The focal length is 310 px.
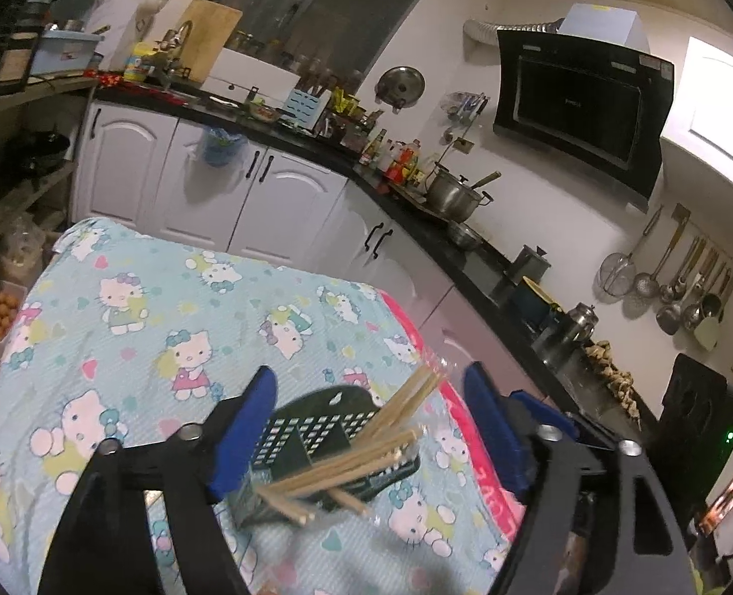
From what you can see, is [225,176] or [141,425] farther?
[225,176]

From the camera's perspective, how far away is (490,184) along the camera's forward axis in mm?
1407

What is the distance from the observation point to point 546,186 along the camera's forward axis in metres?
1.152

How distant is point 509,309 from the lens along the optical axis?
0.729 m

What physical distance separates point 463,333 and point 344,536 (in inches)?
23.20

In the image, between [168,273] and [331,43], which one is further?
[331,43]

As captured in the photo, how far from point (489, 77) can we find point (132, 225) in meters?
2.150

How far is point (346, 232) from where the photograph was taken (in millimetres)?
1322

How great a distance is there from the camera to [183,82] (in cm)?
112.0

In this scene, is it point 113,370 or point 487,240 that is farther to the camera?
point 487,240

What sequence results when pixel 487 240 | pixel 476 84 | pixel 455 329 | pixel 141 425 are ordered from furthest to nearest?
1. pixel 476 84
2. pixel 487 240
3. pixel 455 329
4. pixel 141 425

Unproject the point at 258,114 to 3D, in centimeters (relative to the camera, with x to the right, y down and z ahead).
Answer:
(-54.3, -92.6, 129.7)

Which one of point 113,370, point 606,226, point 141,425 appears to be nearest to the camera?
point 141,425

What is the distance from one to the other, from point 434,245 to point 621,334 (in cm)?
77.6

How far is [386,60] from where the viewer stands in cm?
149.5

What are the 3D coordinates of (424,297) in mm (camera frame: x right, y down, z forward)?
(170, -1, 900)

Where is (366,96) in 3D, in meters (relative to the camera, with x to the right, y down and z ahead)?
(-0.001, -1.239, 1.621)

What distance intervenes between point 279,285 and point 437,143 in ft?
5.234

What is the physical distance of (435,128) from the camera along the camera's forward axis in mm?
1761

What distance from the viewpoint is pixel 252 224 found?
1.348 meters

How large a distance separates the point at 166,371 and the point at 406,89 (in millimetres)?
1973

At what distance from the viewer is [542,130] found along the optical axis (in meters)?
1.061

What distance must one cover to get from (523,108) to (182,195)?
159.6 cm
